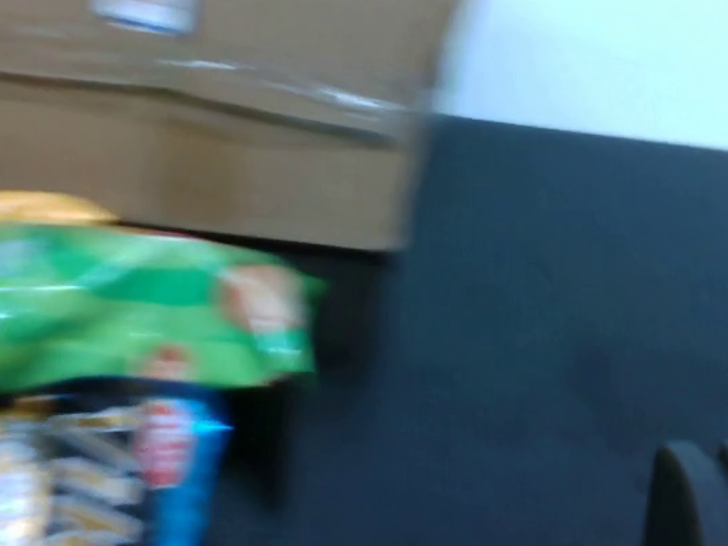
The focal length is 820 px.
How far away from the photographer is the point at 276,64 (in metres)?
0.416

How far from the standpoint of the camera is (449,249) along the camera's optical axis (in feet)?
1.678

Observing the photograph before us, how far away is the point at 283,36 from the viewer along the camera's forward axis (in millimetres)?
406

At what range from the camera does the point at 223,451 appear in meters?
0.375

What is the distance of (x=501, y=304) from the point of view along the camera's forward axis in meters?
0.478

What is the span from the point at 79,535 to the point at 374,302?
0.218 m

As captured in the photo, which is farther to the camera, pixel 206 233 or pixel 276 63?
pixel 206 233

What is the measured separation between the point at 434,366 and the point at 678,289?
0.588 ft

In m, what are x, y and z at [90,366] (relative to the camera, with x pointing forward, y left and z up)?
(0.340, 0.111, -0.038)

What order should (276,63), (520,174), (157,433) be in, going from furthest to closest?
(520,174), (276,63), (157,433)

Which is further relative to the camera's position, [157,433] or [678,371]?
[678,371]

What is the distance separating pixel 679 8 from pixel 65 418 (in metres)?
0.511

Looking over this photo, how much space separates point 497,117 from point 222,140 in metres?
0.288

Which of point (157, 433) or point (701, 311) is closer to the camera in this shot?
point (157, 433)

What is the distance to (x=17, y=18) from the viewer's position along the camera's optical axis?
0.414 meters

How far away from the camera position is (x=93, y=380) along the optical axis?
13.33 inches

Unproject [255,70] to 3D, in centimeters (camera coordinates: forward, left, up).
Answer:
(41.9, 5.5, 10.2)

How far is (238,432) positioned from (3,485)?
11.1 centimetres

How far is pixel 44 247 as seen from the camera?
0.358 meters

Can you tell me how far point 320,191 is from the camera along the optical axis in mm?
480

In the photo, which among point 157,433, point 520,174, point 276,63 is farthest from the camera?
point 520,174

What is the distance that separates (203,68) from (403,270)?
16.2 cm

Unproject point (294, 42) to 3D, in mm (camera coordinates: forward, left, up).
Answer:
(407, 34, 113)
